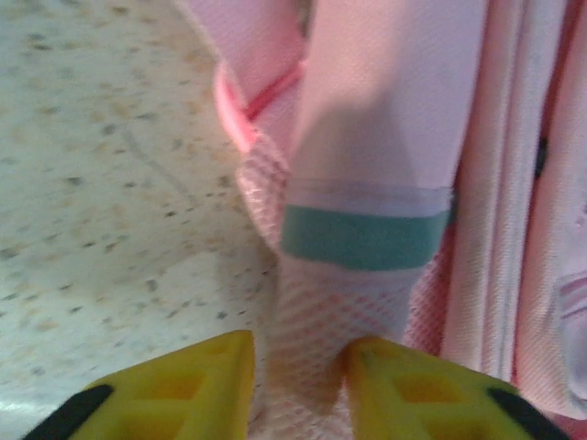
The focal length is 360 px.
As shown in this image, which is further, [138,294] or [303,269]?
[138,294]

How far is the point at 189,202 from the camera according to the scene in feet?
0.34

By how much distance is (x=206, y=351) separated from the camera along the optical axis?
7.7cm

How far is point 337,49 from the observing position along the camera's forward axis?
0.255ft

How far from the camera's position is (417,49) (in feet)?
0.25

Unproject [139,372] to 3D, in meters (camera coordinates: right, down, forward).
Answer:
(-0.030, 0.029, 0.068)

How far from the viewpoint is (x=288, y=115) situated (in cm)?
9.5

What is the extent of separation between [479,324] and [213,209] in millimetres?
84

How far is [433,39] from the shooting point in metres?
0.08

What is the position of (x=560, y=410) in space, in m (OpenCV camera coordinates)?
(0.084, 0.060, 0.112)

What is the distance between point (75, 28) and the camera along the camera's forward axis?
8.3 cm

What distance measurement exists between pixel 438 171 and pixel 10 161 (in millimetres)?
99

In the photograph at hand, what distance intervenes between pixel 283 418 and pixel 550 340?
0.08 metres

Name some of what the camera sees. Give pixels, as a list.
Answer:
- white mesh pocket [330,312]
- teal band [362,238]

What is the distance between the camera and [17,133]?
8.2 cm

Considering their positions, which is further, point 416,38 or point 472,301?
point 472,301

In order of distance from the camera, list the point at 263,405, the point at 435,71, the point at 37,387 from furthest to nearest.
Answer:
the point at 263,405 > the point at 37,387 > the point at 435,71

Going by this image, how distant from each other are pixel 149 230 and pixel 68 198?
22 mm
